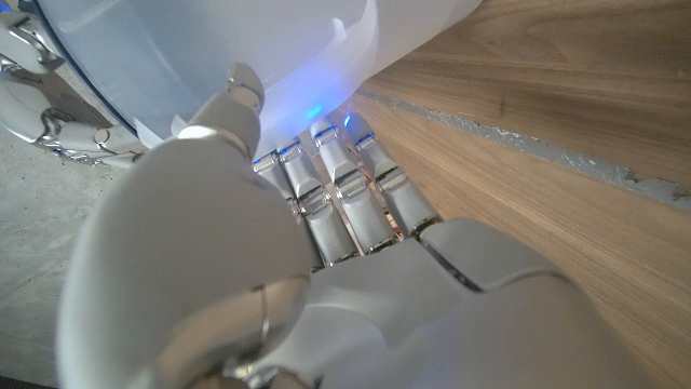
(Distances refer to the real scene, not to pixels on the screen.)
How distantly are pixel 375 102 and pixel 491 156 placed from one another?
27.6 cm

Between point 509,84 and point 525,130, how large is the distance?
4.5 centimetres

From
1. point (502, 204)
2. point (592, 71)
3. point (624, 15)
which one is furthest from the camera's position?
point (502, 204)

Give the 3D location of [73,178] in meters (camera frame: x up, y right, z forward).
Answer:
(0.062, -0.841, 0.765)

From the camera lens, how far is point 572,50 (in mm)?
176

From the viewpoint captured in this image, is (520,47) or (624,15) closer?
(624,15)

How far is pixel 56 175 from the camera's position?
748 millimetres

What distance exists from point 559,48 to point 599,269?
0.21 meters

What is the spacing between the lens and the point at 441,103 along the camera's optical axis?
33.0cm

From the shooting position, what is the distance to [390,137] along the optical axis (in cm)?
53.3

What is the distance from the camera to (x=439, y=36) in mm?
272

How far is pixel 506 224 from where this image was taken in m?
0.34

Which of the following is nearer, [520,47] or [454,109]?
[520,47]

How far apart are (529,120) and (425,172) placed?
239 mm

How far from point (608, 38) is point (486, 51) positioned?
0.09 m

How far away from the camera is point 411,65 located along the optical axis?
0.34 metres

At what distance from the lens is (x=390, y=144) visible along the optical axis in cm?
55.2

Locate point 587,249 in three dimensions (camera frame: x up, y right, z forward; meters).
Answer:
(-0.046, 0.254, 0.249)

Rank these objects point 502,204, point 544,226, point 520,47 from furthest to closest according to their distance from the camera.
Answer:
point 502,204 → point 544,226 → point 520,47

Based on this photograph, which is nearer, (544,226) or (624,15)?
(624,15)

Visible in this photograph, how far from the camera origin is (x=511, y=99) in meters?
0.24

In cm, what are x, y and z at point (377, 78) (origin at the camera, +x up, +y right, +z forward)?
(20.6, 6.8, 44.5)

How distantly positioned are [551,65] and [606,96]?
0.04 m
